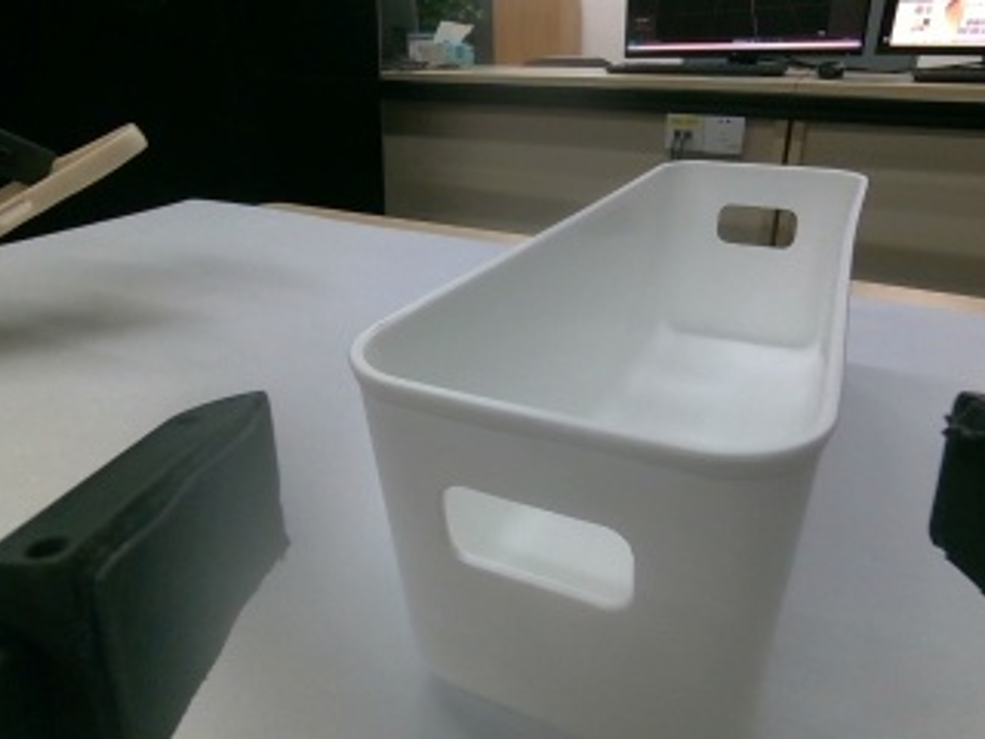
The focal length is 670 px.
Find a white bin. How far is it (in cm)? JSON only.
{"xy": [601, 389], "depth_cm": 30.9}
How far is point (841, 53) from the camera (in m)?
1.569
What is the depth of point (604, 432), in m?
0.113
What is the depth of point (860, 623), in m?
0.208
